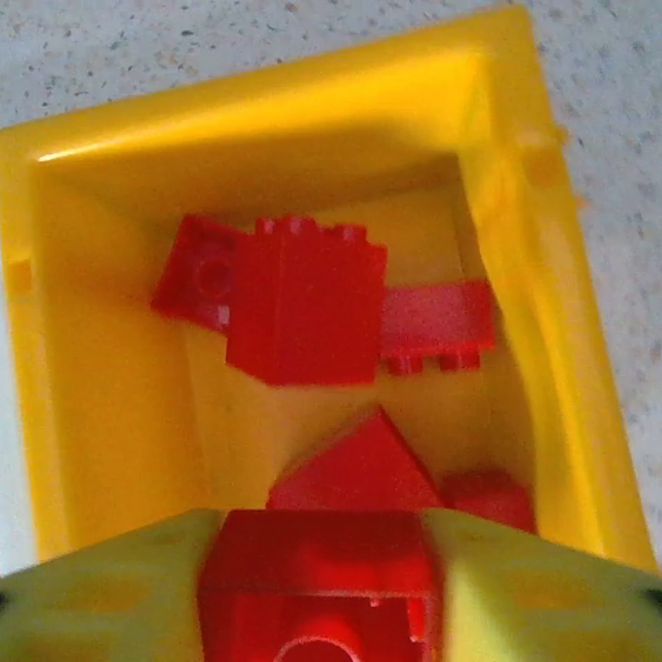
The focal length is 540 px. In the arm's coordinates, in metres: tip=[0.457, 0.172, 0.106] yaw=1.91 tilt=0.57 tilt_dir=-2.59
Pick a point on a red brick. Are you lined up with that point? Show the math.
Red brick: at (317, 559)
Going straight down, the gripper lands at: (320, 537)
Error right in the picture: about 0.001 m
Error up in the picture: about 0.001 m
Picture right, in the arm's axes = (cos(yaw), sin(yaw)) = (cos(1.91), sin(1.91)) = (-0.333, 0.943)
Picture up, in the arm's axes = (-sin(yaw), cos(yaw)) = (-0.943, -0.333)
Move = error right * picture right + error up * picture up = 0.001 * (-0.333, 0.943) + 0.001 * (-0.943, -0.333) = (-0.001, 0.001) m
New position = tip + move = (0.457, 0.172) + (-0.001, 0.001) = (0.456, 0.173) m
Distance to move = sqrt((-0.001)^2 + 0.001^2) = 0.001 m
Lined up (within 0.02 m)? 0.001 < 0.02, so yes
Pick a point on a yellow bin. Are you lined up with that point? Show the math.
Yellow bin: at (255, 117)
Going straight down, the gripper lands at: (320, 537)
Error right in the picture: about -0.015 m
Error up in the picture: about 0.084 m
Picture right, in the arm's axes = (cos(yaw), sin(yaw)) = (cos(1.91), sin(1.91)) = (-0.333, 0.943)
Picture up, in the arm's axes = (-sin(yaw), cos(yaw)) = (-0.943, -0.333)
Move = error right * picture right + error up * picture up = -0.015 * (-0.333, 0.943) + 0.084 * (-0.943, -0.333) = (-0.074, -0.042) m
New position = tip + move = (0.457, 0.172) + (-0.074, -0.042) = (0.383, 0.130) m
Distance to move = sqrt((-0.074)^2 + (-0.042)^2) = 0.085 m
Lined up (within 0.02 m)? 0.085 >= 0.02, so no
